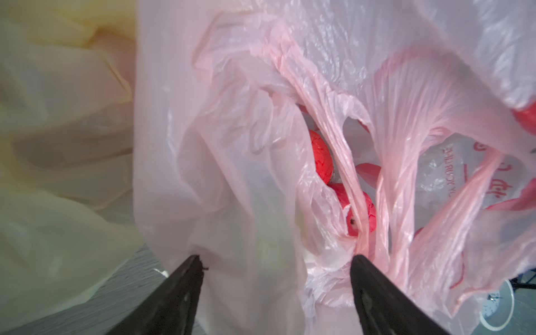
### How much left-right adjustment before the fingers are lined up with the plastic bag near column 386, row 87? Roughly is fine.
7 centimetres right

### What depth does the camera see the plastic bag near column 386, row 87 at? Roughly is fine.
approx. 11 centimetres

### Compute the up-down displacement of the plastic bag near column 386, row 87 from the gripper's pointing axis in the gripper's frame. Roughly is fine.
8 centimetres up

